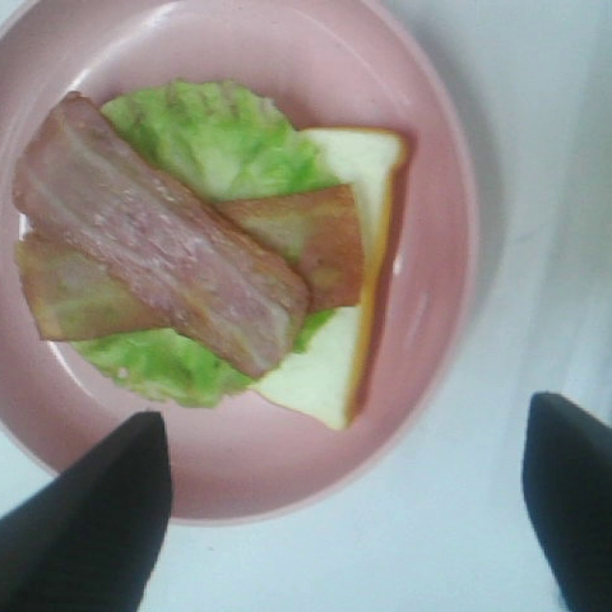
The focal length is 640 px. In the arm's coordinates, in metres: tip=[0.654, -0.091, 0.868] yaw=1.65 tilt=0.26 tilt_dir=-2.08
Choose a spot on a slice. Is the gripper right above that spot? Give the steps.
Slice: pixel (318, 381)
Where the gripper would land: (399, 295)
Offset right in the image ≈ -0.026 m
Offset up in the image ≈ -0.029 m
Image right, in the arm's axes = (cos(yaw), sin(yaw)) = (cos(1.65), sin(1.65)) = (-0.079, 0.997)
Image up, in the arm's axes = (-sin(yaw), cos(yaw)) = (-0.997, -0.079)
Move = offset right × image right + offset up × image up = -0.026 × (-0.079, 0.997) + (-0.029) × (-0.997, -0.079) = (0.031, -0.024) m
New position = tip + move = (0.654, -0.091) + (0.031, -0.024) = (0.685, -0.115) m
Distance to move = √(0.031² + (-0.024)²) = 0.039 m
Lined up (within 0.02 m)? 0.039 ≥ 0.02, so no
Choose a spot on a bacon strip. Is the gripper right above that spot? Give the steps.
Bacon strip: pixel (86, 190)
Where the gripper would land: (399, 295)
Offset right in the image ≈ -0.109 m
Offset up in the image ≈ 0.038 m
Image right, in the arm's axes = (cos(yaw), sin(yaw)) = (cos(1.65), sin(1.65)) = (-0.079, 0.997)
Image up, in the arm's axes = (-sin(yaw), cos(yaw)) = (-0.997, -0.079)
Move = offset right × image right + offset up × image up = -0.109 × (-0.079, 0.997) + 0.038 × (-0.997, -0.079) = (-0.029, -0.112) m
New position = tip + move = (0.654, -0.091) + (-0.029, -0.112) = (0.625, -0.203) m
Distance to move = √((-0.029)² + (-0.112)²) = 0.116 m
Lined up (within 0.02 m)? 0.116 ≥ 0.02, so no
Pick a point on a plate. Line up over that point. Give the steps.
Plate: pixel (335, 63)
Where the gripper would land: (399, 295)
Offset right in the image ≈ -0.026 m
Offset up in the image ≈ 0.084 m
Image right, in the arm's axes = (cos(yaw), sin(yaw)) = (cos(1.65), sin(1.65)) = (-0.079, 0.997)
Image up, in the arm's axes = (-sin(yaw), cos(yaw)) = (-0.997, -0.079)
Move = offset right × image right + offset up × image up = -0.026 × (-0.079, 0.997) + 0.084 × (-0.997, -0.079) = (-0.082, -0.033) m
New position = tip + move = (0.654, -0.091) + (-0.082, -0.033) = (0.572, -0.124) m
Distance to move = √((-0.082)² + (-0.033)²) = 0.088 m
Lined up already (within 0.02 m)? 0.088 ≥ 0.02, so no
